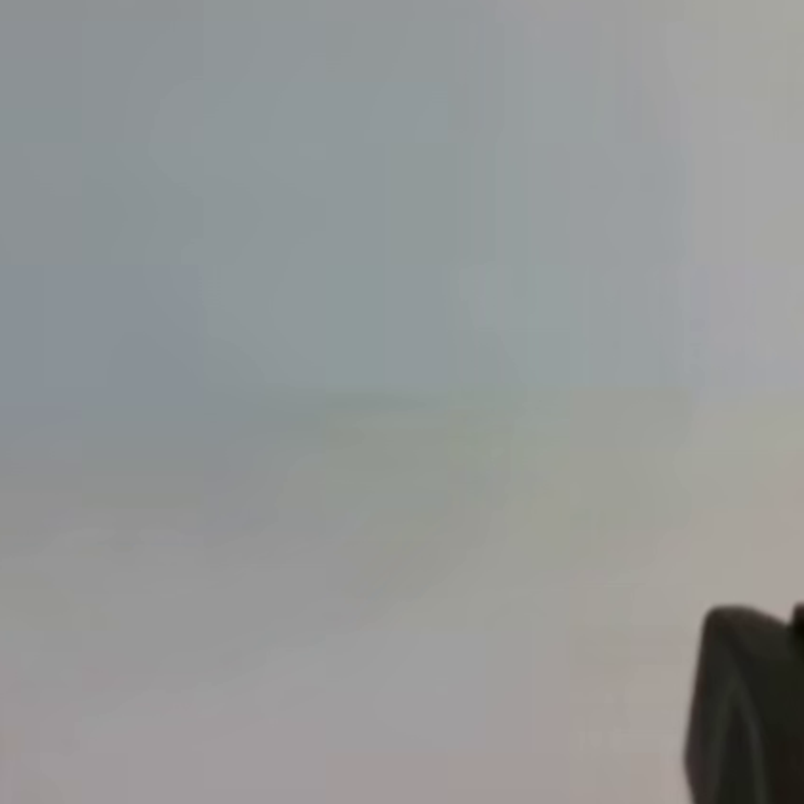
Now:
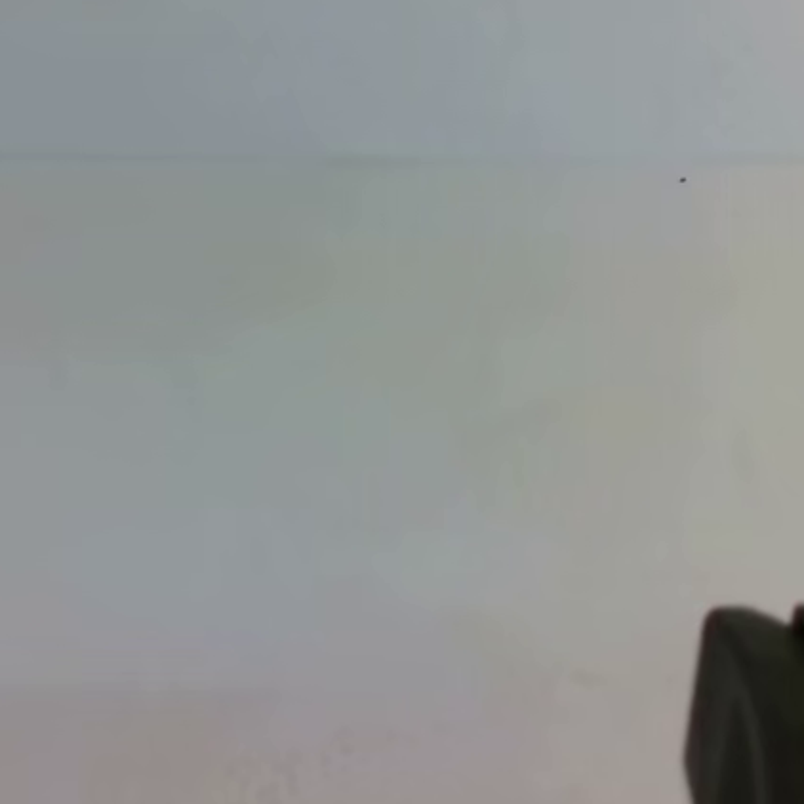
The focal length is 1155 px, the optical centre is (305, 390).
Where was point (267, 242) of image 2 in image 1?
[291, 482]
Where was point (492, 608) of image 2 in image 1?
out of view
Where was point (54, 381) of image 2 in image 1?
[94, 635]
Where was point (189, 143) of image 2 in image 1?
[214, 390]
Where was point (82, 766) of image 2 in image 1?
out of view
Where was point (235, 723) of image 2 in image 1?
out of view
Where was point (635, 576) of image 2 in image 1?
out of view
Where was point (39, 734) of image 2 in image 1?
out of view
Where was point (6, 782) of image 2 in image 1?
out of view
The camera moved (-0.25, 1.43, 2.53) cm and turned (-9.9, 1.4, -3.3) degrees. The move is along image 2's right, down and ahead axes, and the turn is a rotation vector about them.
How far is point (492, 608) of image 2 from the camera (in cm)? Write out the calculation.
Same point in image 1: out of view, so can't triangulate
Depth by eye: about 32.2 cm
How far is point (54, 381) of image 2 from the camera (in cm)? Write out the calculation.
Same point in image 1: (94, 635)
Lens distortion: small
Without the rotation = (94, 635) rotated by (9.9, -1.4, 3.3) degrees = (61, 420)
Parallax in y = 420 - 381 = 39 px
Pixels from centre = 420 - 390 = 30 px
Depth = (focal length * move down - pixels from centre * move ahead) / parallax = (1155 * 1.43 - 30 * 2.53) / 39 = (1651.65 - 75.9) / 39 = 1575.75 / 39 = 40.4 cm
